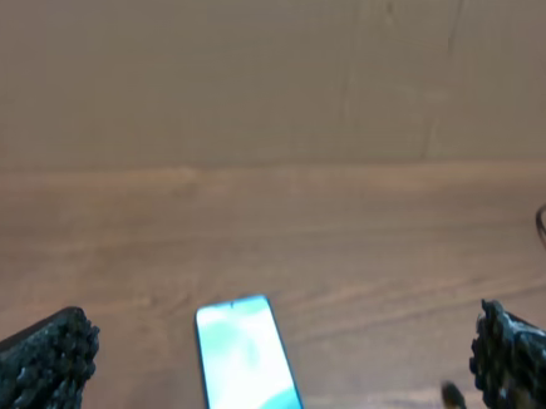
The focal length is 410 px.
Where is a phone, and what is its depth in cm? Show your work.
Position in the image: (250, 383)
Edges: (202, 368), (283, 350)
Size in the image = sqrt((283 - 202)^2 + (368 - 350)^2) = 83 px
Actual size: about 7.3 cm
Depth = focal length * actual size / size in the image = 410 * 7.3 / 83 = 36.1 cm
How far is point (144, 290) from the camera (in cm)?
43.3
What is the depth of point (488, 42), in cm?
58.0
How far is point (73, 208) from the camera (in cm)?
53.8
